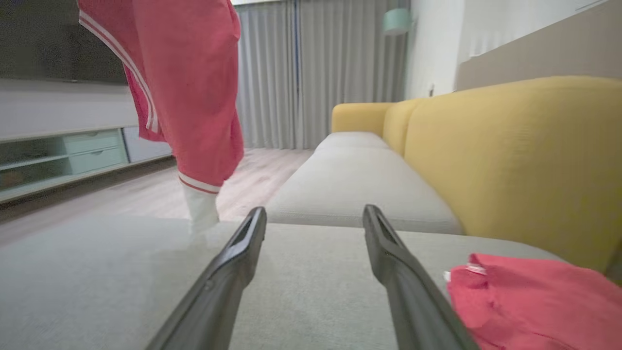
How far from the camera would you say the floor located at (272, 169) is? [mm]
I'd say 2545 millimeters.
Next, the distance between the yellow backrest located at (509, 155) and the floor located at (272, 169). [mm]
About 2211 millimeters.
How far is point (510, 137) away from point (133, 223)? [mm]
The distance is about 831 millimeters.
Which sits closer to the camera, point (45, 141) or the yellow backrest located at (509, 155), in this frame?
The yellow backrest located at (509, 155) is nearer the lens.
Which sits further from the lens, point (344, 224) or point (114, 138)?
Farther: point (114, 138)
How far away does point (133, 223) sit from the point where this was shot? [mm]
It's roughly 502 millimeters from the lens.
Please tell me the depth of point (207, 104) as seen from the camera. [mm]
The camera is 322 millimeters from point (207, 104).
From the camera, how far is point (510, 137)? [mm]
Depth: 508 millimeters.
